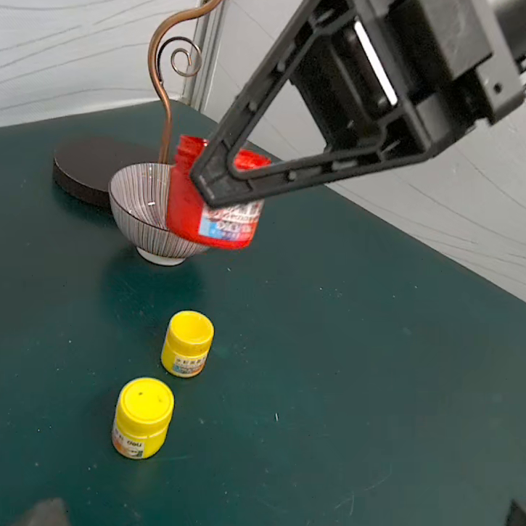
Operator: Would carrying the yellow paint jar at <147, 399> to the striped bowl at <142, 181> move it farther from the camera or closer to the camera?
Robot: Farther
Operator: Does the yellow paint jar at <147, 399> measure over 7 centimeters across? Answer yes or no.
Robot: No
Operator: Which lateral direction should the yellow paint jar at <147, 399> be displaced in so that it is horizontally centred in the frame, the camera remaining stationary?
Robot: Right
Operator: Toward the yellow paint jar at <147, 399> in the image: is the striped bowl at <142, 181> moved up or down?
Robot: Down
